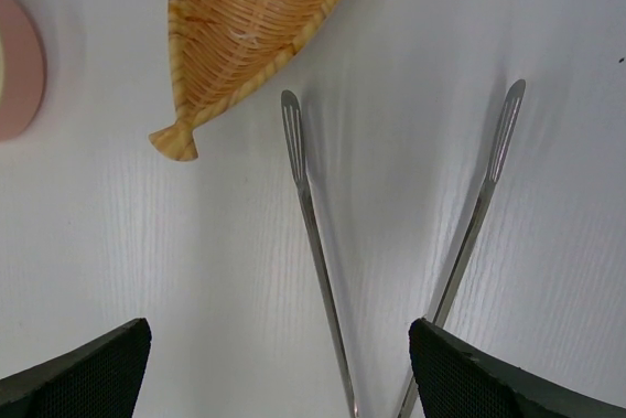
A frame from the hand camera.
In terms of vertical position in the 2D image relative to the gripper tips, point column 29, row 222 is further up.
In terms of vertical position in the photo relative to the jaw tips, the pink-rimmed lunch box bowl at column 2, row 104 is further up.
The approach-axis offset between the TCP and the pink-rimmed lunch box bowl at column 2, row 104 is 7.4 in.
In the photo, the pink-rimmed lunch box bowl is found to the left of the gripper.
